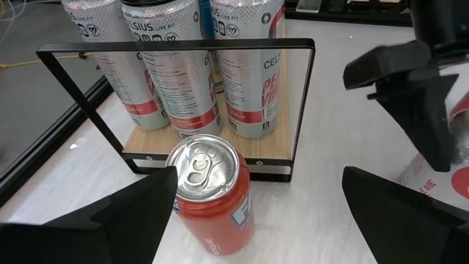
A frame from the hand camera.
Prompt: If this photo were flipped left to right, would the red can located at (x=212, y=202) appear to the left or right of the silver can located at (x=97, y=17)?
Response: Left

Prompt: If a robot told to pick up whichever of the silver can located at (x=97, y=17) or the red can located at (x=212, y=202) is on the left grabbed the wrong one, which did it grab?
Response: The red can

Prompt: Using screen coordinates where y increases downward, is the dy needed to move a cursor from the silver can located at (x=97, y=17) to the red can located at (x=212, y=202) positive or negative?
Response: Positive

